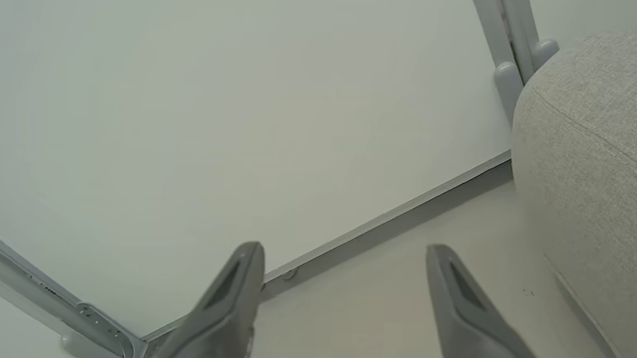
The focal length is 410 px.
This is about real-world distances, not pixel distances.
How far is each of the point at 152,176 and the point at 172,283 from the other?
261 millimetres

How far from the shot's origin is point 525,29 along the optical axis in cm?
65.6

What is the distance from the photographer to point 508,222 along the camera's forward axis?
0.72 meters

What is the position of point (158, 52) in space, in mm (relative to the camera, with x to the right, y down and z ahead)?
(-247, -193, 652)

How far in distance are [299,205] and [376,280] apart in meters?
0.21

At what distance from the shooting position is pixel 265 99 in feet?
2.28

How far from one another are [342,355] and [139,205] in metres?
0.47

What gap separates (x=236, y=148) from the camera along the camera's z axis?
73.2 centimetres

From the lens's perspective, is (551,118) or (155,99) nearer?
(551,118)

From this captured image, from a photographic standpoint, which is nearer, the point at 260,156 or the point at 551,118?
the point at 551,118

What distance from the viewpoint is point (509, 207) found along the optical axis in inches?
29.24

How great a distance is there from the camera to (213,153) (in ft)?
2.41

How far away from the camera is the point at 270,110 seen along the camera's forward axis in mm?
703

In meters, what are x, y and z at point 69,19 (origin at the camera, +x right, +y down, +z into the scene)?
(-0.364, -0.232, 0.620)

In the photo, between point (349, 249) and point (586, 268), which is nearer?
point (586, 268)

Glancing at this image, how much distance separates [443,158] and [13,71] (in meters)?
0.72

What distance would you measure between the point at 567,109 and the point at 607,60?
50 mm

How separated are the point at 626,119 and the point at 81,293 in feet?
3.25

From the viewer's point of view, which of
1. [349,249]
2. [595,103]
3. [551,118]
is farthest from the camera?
[349,249]

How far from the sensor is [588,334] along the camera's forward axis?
0.50m

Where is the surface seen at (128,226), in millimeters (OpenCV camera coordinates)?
(-372, 94, 799)

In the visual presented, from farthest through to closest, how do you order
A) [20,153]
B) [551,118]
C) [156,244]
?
[156,244] > [20,153] > [551,118]

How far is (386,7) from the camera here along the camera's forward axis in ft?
2.09
